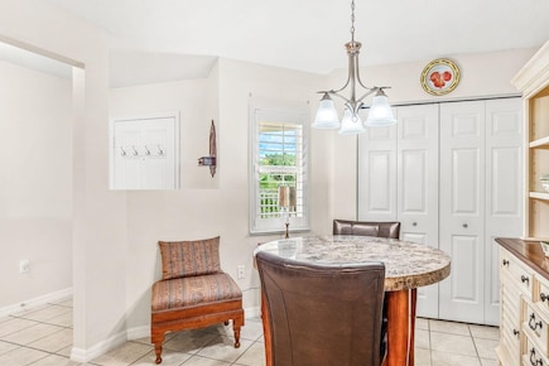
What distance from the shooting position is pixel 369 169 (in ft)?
10.7

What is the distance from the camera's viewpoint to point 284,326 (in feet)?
4.27

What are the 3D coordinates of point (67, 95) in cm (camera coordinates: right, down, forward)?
(-235, -101, 403)

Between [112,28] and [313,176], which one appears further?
[313,176]

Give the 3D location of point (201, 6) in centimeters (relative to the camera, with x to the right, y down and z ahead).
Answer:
(-49, -122, 232)

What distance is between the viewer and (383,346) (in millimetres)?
1376

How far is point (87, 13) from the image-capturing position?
2473 mm

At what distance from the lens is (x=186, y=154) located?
157 inches

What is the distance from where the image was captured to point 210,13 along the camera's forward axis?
2401 millimetres

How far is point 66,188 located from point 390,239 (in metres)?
3.68

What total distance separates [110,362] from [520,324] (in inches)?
108

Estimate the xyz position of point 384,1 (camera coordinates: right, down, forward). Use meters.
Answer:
(0.75, -1.21, 2.11)

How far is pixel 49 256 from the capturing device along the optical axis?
382cm

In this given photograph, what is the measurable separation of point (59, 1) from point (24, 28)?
29 cm

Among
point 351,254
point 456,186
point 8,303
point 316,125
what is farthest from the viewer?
point 8,303

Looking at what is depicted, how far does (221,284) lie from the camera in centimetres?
268

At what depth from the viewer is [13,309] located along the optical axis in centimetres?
348

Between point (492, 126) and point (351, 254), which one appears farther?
point (492, 126)

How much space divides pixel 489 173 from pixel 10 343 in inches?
171

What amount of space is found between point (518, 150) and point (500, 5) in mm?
1295

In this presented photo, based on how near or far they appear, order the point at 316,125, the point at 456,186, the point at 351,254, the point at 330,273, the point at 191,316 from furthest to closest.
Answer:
1. the point at 456,186
2. the point at 191,316
3. the point at 316,125
4. the point at 351,254
5. the point at 330,273

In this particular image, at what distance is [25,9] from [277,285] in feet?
7.80

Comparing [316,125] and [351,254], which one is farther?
[316,125]
